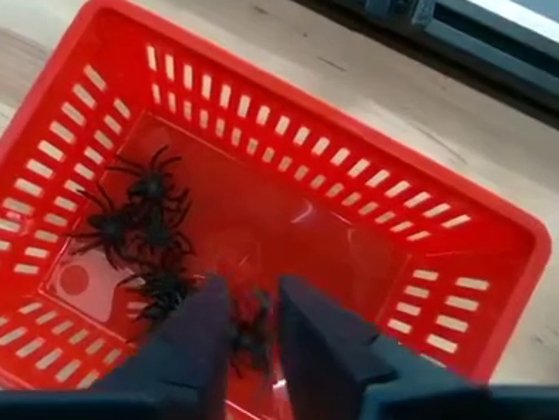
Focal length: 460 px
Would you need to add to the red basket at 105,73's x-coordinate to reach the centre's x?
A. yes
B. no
A. yes
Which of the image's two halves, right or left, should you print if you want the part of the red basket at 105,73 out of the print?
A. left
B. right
B. right
